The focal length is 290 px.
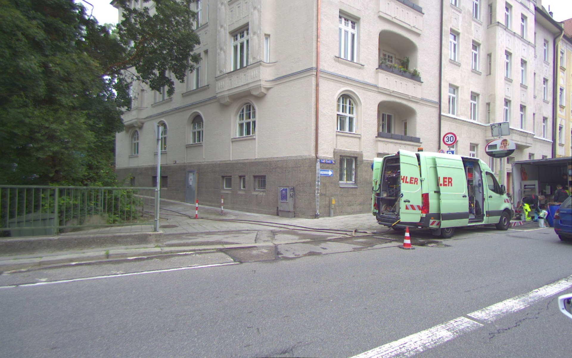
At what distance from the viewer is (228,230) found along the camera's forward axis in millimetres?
9683

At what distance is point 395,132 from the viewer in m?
18.7

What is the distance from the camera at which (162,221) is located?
41.7 ft

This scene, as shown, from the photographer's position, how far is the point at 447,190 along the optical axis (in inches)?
354

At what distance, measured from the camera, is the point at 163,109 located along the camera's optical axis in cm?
2261

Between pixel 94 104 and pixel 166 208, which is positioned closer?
pixel 94 104

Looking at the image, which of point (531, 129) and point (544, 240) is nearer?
point (544, 240)

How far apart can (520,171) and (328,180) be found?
1058cm

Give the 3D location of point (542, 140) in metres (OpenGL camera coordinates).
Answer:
(24.68, 3.80, -28.42)

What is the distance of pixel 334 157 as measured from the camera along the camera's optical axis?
14.3 meters

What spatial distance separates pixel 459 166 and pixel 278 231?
20.4ft

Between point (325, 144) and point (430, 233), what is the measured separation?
636cm

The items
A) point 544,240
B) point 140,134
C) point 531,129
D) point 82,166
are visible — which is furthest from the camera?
point 531,129

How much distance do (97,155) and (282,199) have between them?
8.79m

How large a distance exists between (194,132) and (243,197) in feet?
22.6

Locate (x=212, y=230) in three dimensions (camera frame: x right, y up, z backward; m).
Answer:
(-2.57, -1.61, -10.02)

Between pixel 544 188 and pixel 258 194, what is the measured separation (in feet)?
49.5

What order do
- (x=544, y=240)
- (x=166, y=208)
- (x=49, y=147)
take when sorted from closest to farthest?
1. (x=544, y=240)
2. (x=49, y=147)
3. (x=166, y=208)

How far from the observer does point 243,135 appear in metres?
16.4

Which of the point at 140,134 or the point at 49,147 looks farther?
the point at 140,134

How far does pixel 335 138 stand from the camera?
1441 cm

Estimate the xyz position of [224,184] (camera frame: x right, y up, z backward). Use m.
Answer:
(-3.95, -0.20, -18.21)

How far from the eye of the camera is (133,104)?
80.5ft
